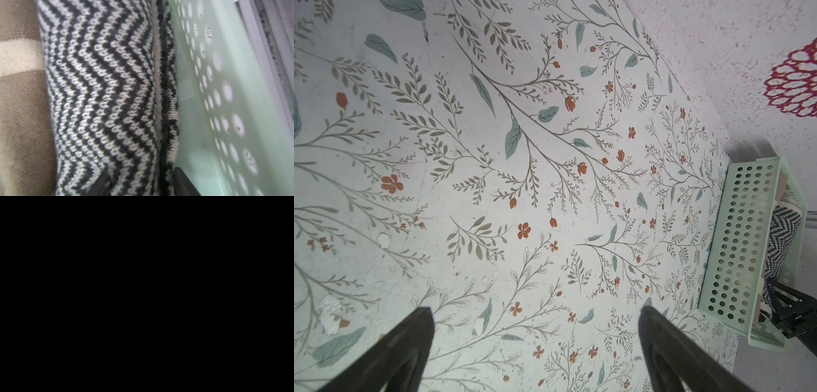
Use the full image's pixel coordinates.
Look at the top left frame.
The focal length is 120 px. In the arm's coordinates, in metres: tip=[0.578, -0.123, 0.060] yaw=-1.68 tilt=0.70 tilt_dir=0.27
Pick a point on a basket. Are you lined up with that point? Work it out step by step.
Basket: pixel (235, 130)
Going straight down, the gripper lands at: (144, 175)
Gap right in the picture ≈ 0.055 m
Gap up in the picture ≈ 0.033 m
Picture right, in the arm's axes = (cos(yaw), sin(yaw)) = (cos(-1.68), sin(-1.68)) = (-0.109, -0.994)
Picture up, in the arm's axes = (-sin(yaw), cos(yaw)) = (0.994, -0.109)
Move = gap right × picture right + gap up × picture up = 0.055 × (-0.109, -0.994) + 0.033 × (0.994, -0.109) = (0.027, -0.058) m
Target = tip + move = (0.578, -0.123) + (0.027, -0.058) = (0.605, -0.181) m
Length of the move = √(0.027² + (-0.058)²) = 0.064 m
Lined up (within 0.02 m)? 0.064 ≥ 0.02, so no
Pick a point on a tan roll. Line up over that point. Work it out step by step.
Tan roll: pixel (19, 120)
Going straight down, the gripper lands at: (144, 175)
Gap right in the picture ≈ -0.114 m
Gap up in the picture ≈ 0.039 m
Picture right, in the arm's axes = (cos(yaw), sin(yaw)) = (cos(-1.68), sin(-1.68)) = (-0.109, -0.994)
Picture up, in the arm's axes = (-sin(yaw), cos(yaw)) = (0.994, -0.109)
Move = gap right × picture right + gap up × picture up = -0.114 × (-0.109, -0.994) + 0.039 × (0.994, -0.109) = (0.051, 0.109) m
Target = tip + move = (0.578, -0.123) + (0.051, 0.109) = (0.629, -0.014) m
Length of the move = √(0.051² + 0.109²) = 0.120 m
Lined up to begin with (within 0.02 m)? 0.120 ≥ 0.02, so no
